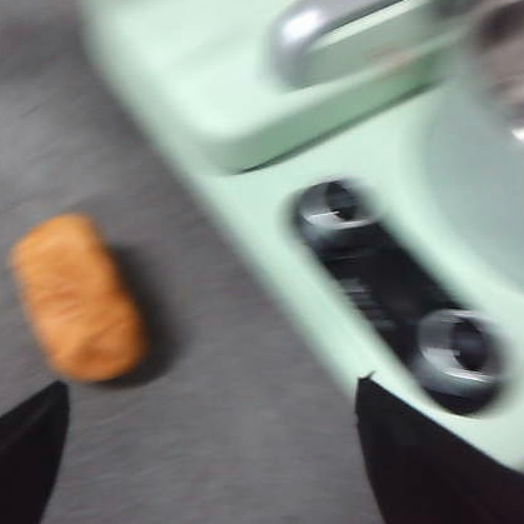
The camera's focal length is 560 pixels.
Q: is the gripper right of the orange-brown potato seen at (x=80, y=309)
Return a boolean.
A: True
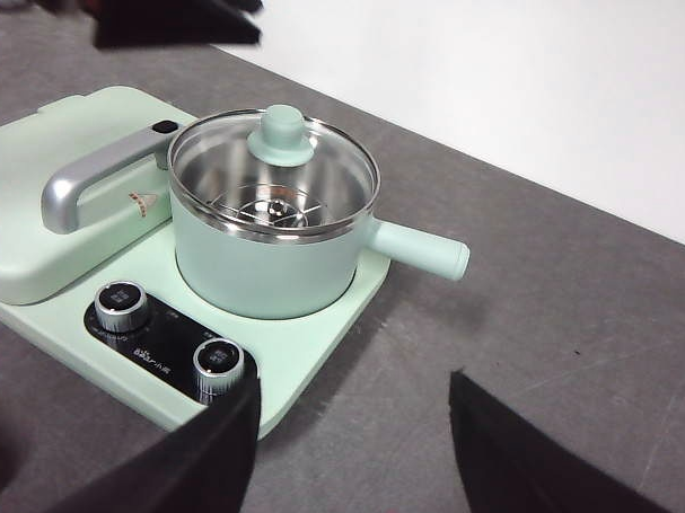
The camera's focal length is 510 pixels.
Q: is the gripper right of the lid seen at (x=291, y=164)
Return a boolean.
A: True
